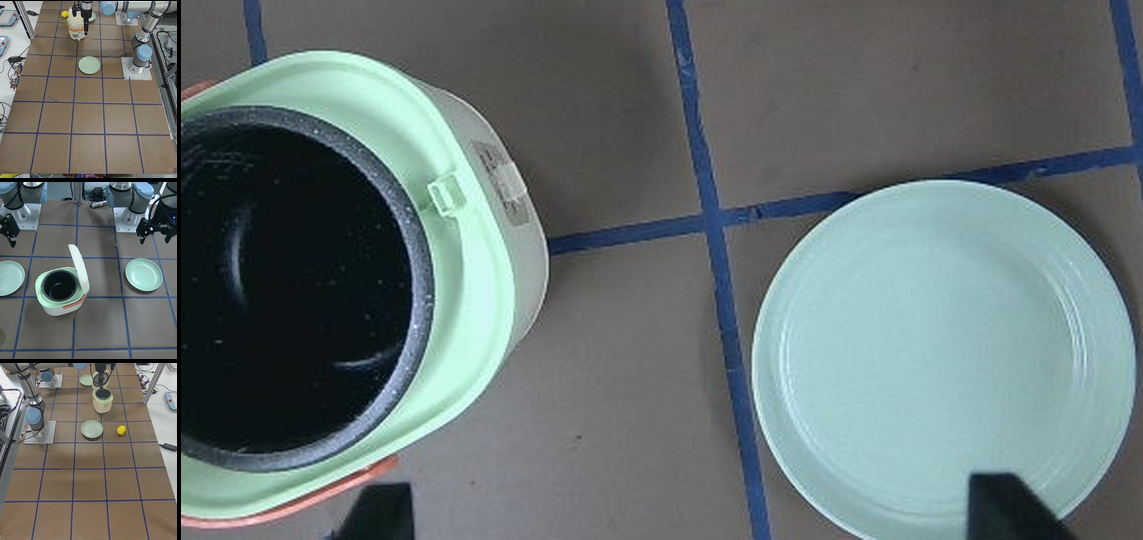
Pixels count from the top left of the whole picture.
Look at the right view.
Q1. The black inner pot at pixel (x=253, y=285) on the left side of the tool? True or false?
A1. true

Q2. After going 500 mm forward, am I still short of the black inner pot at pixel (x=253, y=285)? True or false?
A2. false

